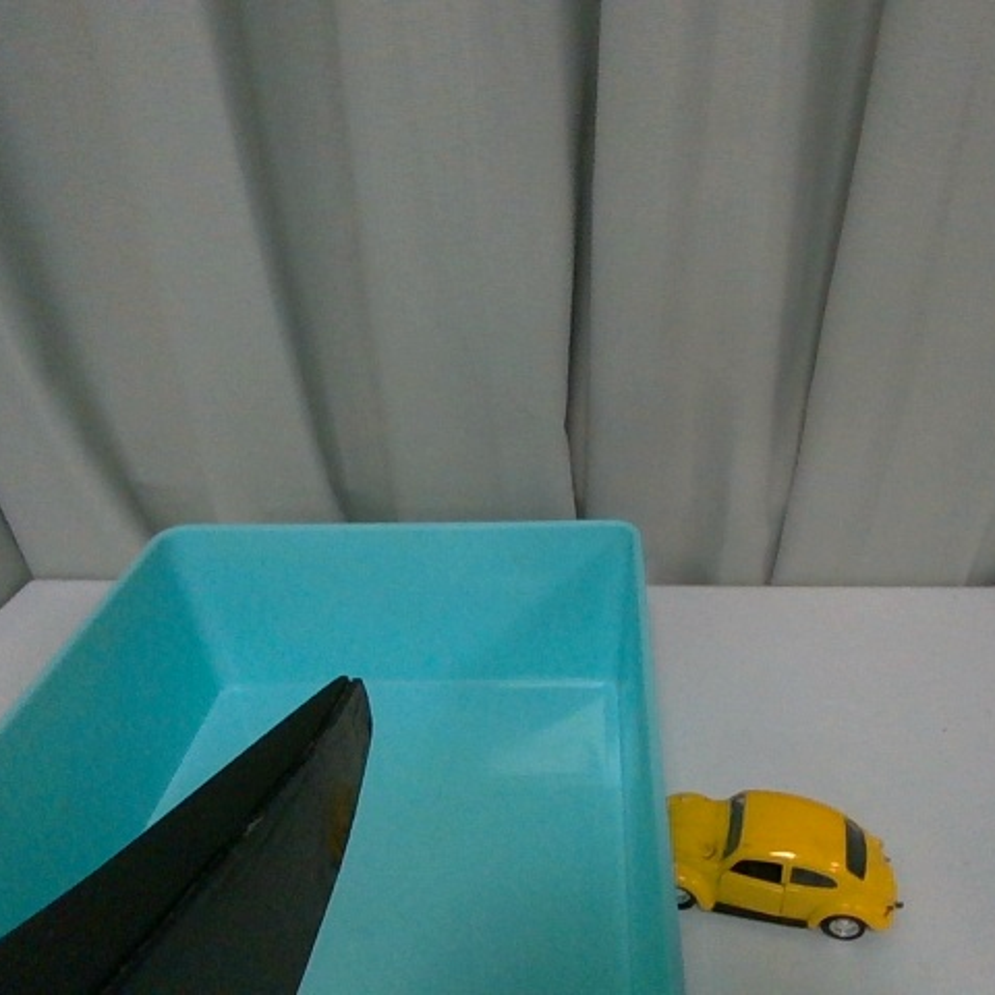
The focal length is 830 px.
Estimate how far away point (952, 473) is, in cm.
48.4
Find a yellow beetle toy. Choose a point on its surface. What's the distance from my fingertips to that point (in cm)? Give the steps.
Where the fingertips would meet: at (687, 683), depth ≈ 10.2 cm
Yellow beetle toy: at (782, 863), depth ≈ 32.5 cm
Forward = object depth - fingertip depth = 32.5 - 10.2 = 22.3 cm
Right of the fingertips ≈ 5.7 cm
Down from the fingertips ≈ 11.8 cm
Straight-line distance = sqrt(forward^2 + right^2 + down^2) = sqrt(22.3^2 + 5.7^2 + 11.8^2) = 25.9 cm
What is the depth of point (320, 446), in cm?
47.2
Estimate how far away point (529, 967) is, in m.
0.32
